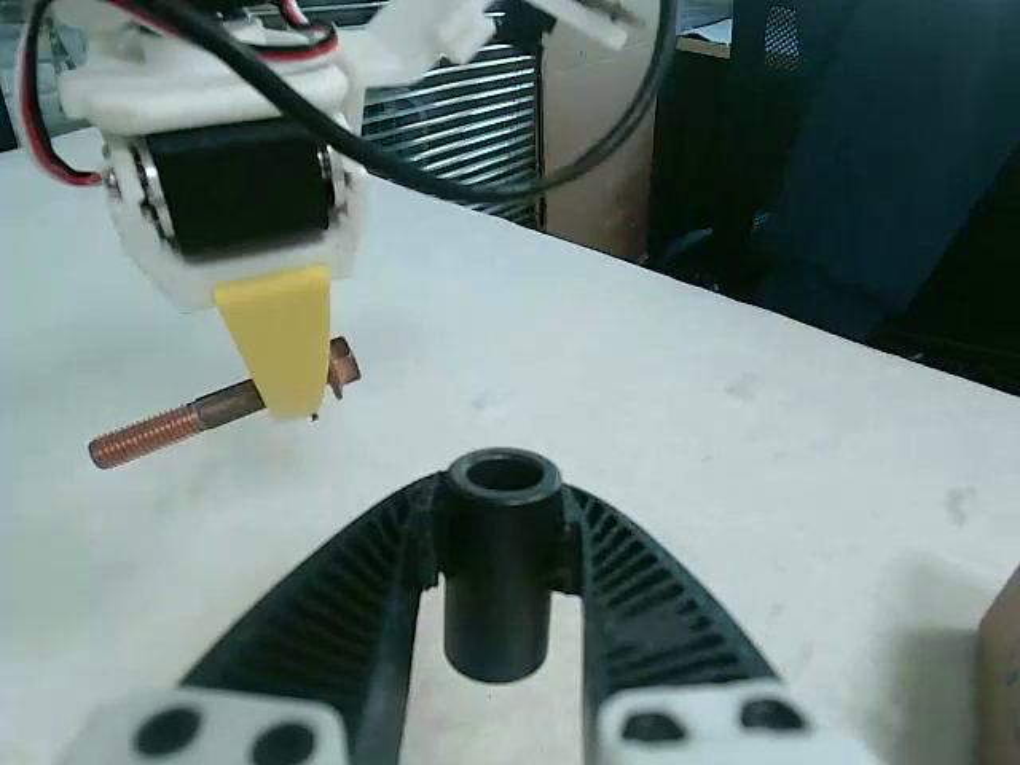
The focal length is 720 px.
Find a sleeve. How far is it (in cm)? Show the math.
Location: (502, 557)
Edge pixels: (487, 683), (510, 448)
Apparent size = √((510 − 487)² + (683 − 448)²) = 236 px
Actual size ≈ 4.3 cm
Distance = focal length × actual size / apparent size = 720 × 4.3 / 236 = 13.1 cm
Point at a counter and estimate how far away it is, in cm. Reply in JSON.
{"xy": [748, 399], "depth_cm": 37.6}
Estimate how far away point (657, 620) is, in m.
0.094
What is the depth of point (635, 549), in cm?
11.2
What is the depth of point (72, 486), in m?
0.299
